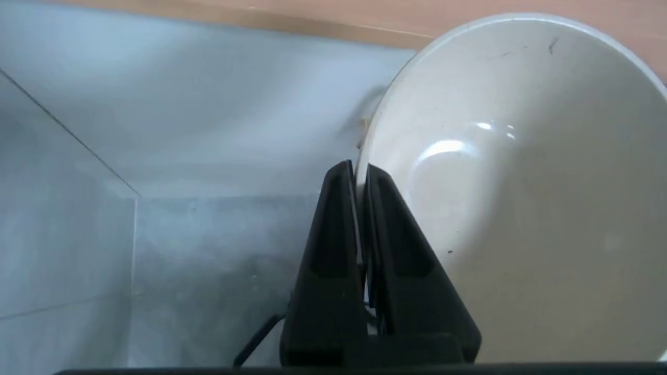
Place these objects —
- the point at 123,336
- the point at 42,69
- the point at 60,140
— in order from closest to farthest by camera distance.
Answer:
the point at 42,69 < the point at 60,140 < the point at 123,336

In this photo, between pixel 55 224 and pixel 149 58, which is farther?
pixel 55 224

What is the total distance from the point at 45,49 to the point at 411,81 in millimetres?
223

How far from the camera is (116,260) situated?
2.151 ft

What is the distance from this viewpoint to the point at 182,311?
779mm

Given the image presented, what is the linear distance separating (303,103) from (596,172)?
238 mm

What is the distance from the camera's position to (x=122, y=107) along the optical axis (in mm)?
291

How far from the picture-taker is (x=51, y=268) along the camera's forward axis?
16.64 inches

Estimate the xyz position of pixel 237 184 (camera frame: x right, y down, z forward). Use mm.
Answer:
(-183, -12, 658)

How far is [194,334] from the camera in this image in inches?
30.81

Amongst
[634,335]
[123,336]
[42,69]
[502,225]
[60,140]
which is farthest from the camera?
[123,336]

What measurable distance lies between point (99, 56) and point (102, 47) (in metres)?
0.012

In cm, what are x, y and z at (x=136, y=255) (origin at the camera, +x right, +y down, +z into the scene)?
(-43.8, 14.5, 75.8)

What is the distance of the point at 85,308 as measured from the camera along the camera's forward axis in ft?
1.739

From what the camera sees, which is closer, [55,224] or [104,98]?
[104,98]

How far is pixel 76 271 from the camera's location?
1.623 ft

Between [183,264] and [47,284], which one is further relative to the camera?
[183,264]

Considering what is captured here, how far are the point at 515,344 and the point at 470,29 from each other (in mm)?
122

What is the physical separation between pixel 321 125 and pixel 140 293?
0.632m

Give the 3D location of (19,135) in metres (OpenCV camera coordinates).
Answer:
(-0.300, -0.053, 0.324)

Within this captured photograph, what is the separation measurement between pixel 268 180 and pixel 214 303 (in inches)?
14.23

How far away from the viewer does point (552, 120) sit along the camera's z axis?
145mm

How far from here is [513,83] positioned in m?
0.139
